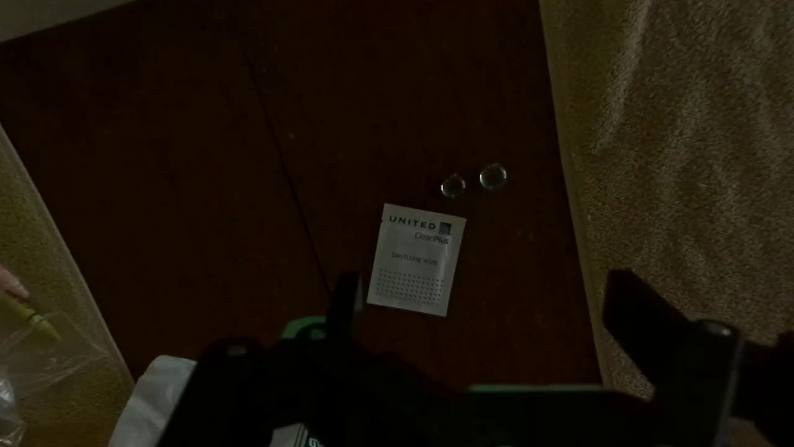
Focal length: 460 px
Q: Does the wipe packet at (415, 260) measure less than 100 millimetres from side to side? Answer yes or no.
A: yes
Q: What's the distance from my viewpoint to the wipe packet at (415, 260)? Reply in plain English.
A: Along the camera's viewing axis, the wipe packet at (415, 260) is 356 millimetres out.
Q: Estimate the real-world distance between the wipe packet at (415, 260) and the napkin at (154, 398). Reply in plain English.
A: The napkin at (154, 398) lies at a distance from the wipe packet at (415, 260) of about 224 millimetres.
